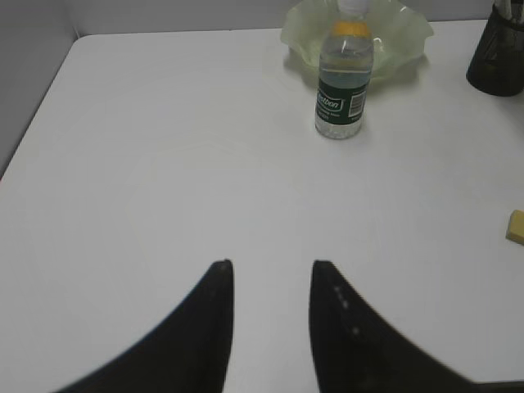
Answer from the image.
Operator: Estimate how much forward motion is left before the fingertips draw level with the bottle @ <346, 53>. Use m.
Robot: 0.341 m
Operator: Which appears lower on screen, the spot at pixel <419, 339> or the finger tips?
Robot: the spot at pixel <419, 339>
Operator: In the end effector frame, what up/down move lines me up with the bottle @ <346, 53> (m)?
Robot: up by 0.046 m
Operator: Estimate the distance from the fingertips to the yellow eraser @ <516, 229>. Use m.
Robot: 0.370 m
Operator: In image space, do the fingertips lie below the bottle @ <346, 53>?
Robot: yes
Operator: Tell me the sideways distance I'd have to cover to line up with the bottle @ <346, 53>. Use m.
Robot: right by 0.084 m
